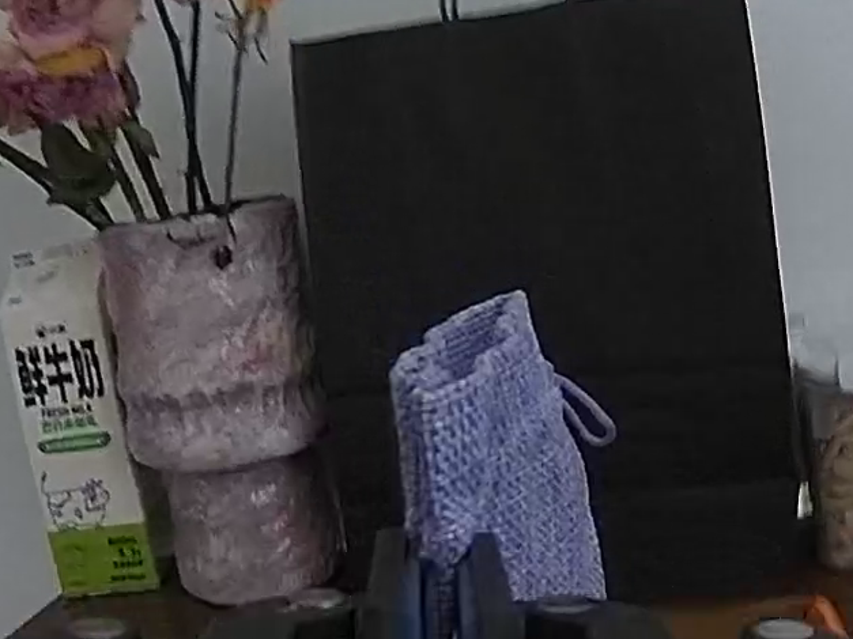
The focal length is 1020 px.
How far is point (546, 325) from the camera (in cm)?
52.6
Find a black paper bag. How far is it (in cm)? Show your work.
Location: (572, 152)
Edge pixels: (317, 331), (778, 280)
Size in pixels = sqrt((778 - 317)^2 + (331 - 280)^2) = 464 px
Physical size ≈ 24.5 cm
Distance = focal length * physical size / size in pixels = 1020 * 24.5 / 464 = 53.9 cm
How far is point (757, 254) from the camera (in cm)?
48.0
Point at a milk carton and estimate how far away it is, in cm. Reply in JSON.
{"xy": [51, 306], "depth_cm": 61.0}
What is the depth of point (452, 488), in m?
0.137
